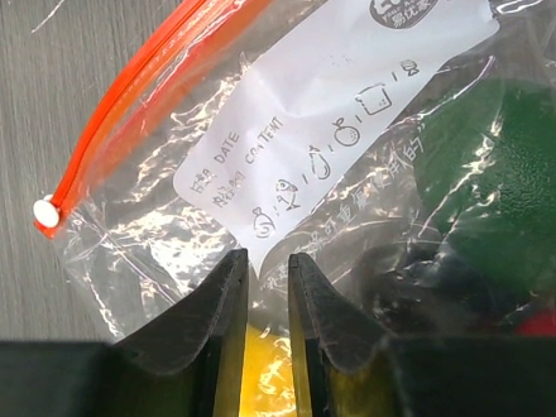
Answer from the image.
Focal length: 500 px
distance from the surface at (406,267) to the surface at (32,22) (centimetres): 25.6
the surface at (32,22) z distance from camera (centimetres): 28.7
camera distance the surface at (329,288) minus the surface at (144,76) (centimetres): -6.0
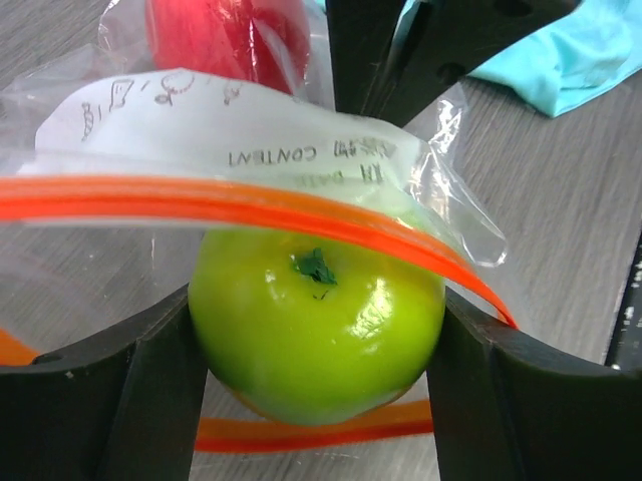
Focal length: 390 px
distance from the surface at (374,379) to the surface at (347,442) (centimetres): 9.9
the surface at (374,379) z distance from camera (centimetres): 9.5
